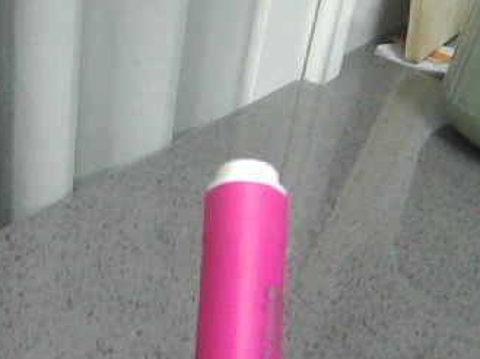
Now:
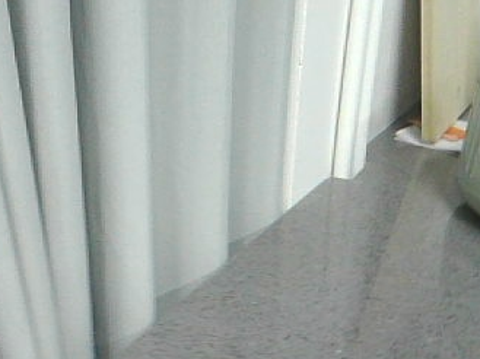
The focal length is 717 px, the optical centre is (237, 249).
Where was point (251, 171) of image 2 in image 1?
[210, 48]
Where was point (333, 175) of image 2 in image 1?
[303, 78]
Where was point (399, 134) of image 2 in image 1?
[380, 49]
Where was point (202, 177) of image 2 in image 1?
[148, 33]
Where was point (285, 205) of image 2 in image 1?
[245, 100]
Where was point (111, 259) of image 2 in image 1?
[21, 106]
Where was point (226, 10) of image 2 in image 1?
out of view
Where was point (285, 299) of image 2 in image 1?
hidden
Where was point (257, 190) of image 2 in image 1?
[214, 73]
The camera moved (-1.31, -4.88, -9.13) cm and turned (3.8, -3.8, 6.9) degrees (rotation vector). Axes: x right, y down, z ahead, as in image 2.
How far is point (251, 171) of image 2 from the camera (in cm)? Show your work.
Same point in image 1: (210, 48)
Lens distortion: small
With the camera's turn undone = (210, 48) rotated by (-3.8, 3.8, -6.9) degrees = (237, 100)
Disparity in y = 100 - 171 = -71 px
Pixels from centre = 100 - 249 = -149 px
Depth = (focal length · move down - pixels from centre · move ahead) / disparity = (717 · (-4.88) - (-149) · (-9.13)) / (-71) = (-3498.96 - 1360.37) / (-71) = -4859.33 / (-71) = 68.4 cm
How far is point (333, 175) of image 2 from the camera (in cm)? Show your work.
Same point in image 1: (303, 78)
Lens distortion: small
With the camera's turn undone = (303, 78) rotated by (-3.8, 3.8, -6.9) degrees = (332, 117)
Disparity in y = 117 - 175 = -58 px
Pixels from centre = 117 - 249 = -132 px
Depth = (focal length · move down - pixels from centre · move ahead) / disparity = (717 · (-4.88) - (-132) · (-9.13)) / (-58) = (-3498.96 - 1205.16) / (-58) = -4704.12 / (-58) = 81.1 cm
